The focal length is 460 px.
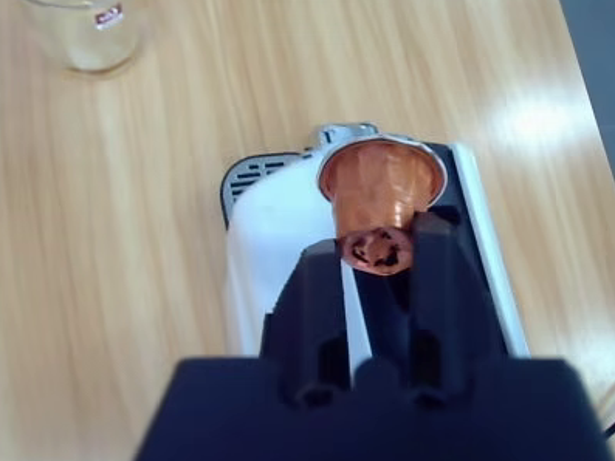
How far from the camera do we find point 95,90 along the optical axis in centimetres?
36.0

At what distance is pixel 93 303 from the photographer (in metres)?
0.326

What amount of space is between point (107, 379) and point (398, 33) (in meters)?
0.374

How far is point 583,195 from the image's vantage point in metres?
0.437

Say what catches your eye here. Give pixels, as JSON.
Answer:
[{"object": "copper-orange capsule", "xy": [380, 192]}, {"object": "coffee machine", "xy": [274, 256]}]

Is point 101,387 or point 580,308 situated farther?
point 580,308

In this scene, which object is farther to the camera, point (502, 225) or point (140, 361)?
point (502, 225)

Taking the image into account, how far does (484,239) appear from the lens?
0.159m

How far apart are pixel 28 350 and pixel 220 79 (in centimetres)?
23.4

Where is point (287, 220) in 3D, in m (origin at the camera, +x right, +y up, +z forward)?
(-0.007, 0.003, 0.160)

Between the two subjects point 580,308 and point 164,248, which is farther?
point 580,308

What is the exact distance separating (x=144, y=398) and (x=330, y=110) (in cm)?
26.2

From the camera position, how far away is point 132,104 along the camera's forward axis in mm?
363

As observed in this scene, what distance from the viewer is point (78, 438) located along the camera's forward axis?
306mm

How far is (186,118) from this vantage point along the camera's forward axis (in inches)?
14.56

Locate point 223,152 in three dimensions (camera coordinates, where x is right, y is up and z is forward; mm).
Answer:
(-63, 60, 370)

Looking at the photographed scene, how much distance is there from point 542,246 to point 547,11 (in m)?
0.267

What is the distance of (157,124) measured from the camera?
364 mm
